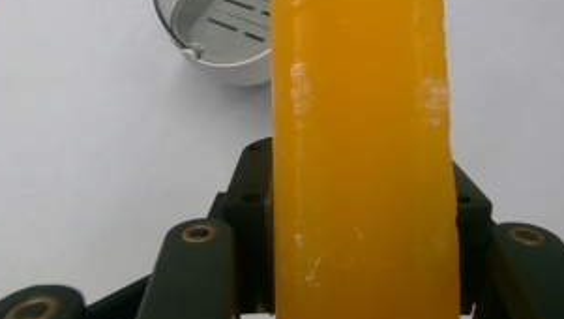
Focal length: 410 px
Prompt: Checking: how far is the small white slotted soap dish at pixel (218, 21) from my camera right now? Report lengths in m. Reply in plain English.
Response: Estimated at 0.248m.

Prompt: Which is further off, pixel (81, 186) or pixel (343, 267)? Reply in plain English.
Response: Probably pixel (81, 186).

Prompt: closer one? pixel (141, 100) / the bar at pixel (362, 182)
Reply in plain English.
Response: Looks like the bar at pixel (362, 182).

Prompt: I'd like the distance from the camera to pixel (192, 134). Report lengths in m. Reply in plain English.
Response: Looks like 0.262m.

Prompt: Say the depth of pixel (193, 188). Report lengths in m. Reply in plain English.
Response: About 0.251m.

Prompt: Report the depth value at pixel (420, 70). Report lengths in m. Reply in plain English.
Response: 0.077m or so.

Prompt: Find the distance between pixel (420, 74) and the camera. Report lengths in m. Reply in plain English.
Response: Maybe 0.077m.

